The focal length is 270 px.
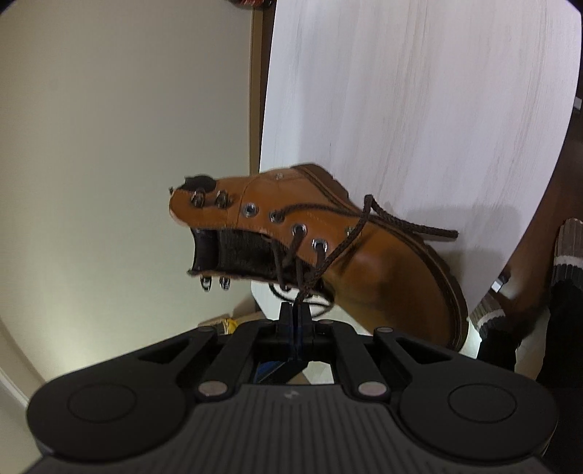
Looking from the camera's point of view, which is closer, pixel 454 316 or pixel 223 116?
pixel 454 316

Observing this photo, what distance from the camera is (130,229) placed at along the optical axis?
158.6cm

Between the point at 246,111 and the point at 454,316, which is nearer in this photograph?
the point at 454,316

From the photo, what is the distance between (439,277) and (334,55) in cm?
26.9

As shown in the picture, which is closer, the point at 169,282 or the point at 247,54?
the point at 247,54

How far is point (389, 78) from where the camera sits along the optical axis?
0.212 meters

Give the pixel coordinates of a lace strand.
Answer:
(338, 251)

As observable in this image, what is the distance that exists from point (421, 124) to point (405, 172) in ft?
0.159

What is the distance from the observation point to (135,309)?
6.165ft

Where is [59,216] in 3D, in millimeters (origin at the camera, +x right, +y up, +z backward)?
(-1496, 213, -1270)

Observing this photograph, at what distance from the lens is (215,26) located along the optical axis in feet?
3.827

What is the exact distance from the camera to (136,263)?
1.713m

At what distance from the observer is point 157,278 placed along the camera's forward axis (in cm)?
185.8

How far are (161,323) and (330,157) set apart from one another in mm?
2220

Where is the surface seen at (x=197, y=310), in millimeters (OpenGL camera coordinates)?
(-813, -516, -2193)

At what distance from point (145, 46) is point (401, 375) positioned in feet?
5.848

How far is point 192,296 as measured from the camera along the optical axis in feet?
6.890

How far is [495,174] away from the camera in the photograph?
153 mm
